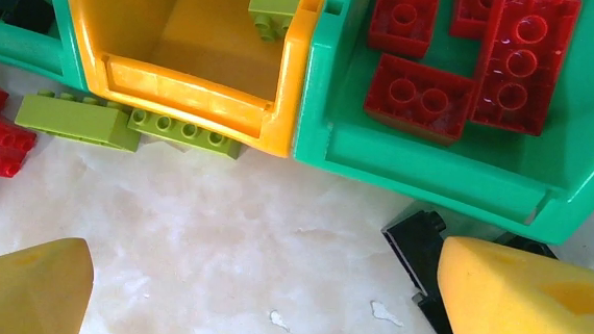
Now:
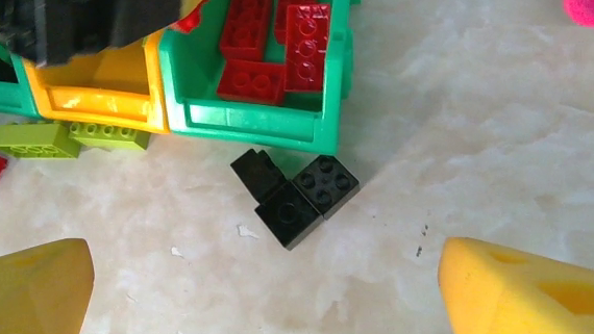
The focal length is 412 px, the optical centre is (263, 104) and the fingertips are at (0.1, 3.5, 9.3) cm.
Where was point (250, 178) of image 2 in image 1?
[420, 260]
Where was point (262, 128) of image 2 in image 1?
[443, 184]
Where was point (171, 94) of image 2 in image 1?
[313, 112]
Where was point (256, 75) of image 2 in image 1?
[427, 88]
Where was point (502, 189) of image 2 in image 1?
out of view
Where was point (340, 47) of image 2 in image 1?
out of view
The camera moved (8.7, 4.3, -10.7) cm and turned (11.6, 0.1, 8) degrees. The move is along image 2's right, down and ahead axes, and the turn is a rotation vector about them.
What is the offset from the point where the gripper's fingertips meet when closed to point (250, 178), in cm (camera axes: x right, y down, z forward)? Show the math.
In image 1: (420, 260)
Lens distortion: small
With the camera's turn undone = (420, 260) rotated by (-11.6, -0.1, -8) degrees = (463, 337)
Parallax in x = 463 - 250 = 213 px
Pixels from centre = 463 - 263 = 200 px
Depth = (focal length × move right - pixels from centre × move ahead) / parallax = (412 × 8.7 - 200 × (-10.7)) / 213 = (3584.4 - (-2140)) / 213 = 5724.4 / 213 = 26.9 cm
Right of the camera = (x - centre x) × depth / focal length = (250 - 263) × 26.9 / 412 = -0.8 cm
Down from the camera = (y - centre y) × depth / focal length = (178 - 104) × 26.9 / 412 = 4.8 cm
Offset = (right, down, depth) - fingertips = (-0.8, 4.8, 26.9) - (0.1, 3.5, 9.3) = (-0.9, 1.3, 17.6) cm
Is that point where the fingertips would close? no
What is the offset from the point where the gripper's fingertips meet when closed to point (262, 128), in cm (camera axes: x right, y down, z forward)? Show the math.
In image 1: (443, 184)
Lens distortion: small
With the camera's turn undone = (443, 184) rotated by (-11.6, -0.1, -8) degrees = (468, 247)
Parallax in x = 468 - 262 = 206 px
Pixels from centre = 468 - 263 = 205 px
Depth = (focal length × move right - pixels from centre × move ahead) / parallax = (412 × 8.7 - 205 × (-10.7)) / 206 = (3584.4 - (-2193.5)) / 206 = 5777.9 / 206 = 28.0 cm
Right of the camera = (x - centre x) × depth / focal length = (262 - 263) × 28.0 / 412 = -0.1 cm
Down from the camera = (y - centre y) × depth / focal length = (128 - 104) × 28.0 / 412 = 1.6 cm
Offset = (right, down, depth) - fingertips = (-0.1, 1.6, 28.0) - (0.1, 3.5, 9.3) = (-0.2, -1.9, 18.7) cm
Is that point where the fingertips would close? no
